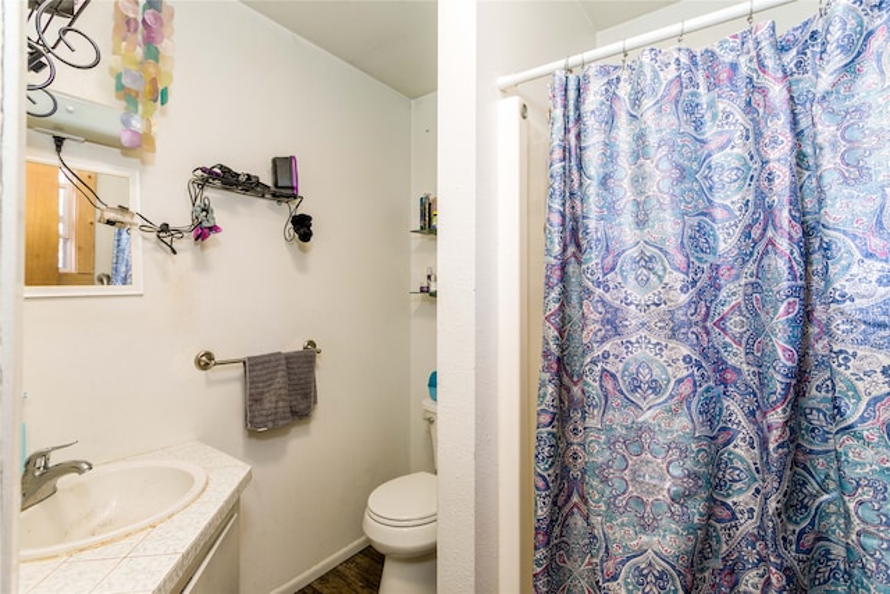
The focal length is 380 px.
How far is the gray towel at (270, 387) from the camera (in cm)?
161.7
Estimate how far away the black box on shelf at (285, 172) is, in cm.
168.3
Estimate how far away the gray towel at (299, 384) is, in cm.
174.4
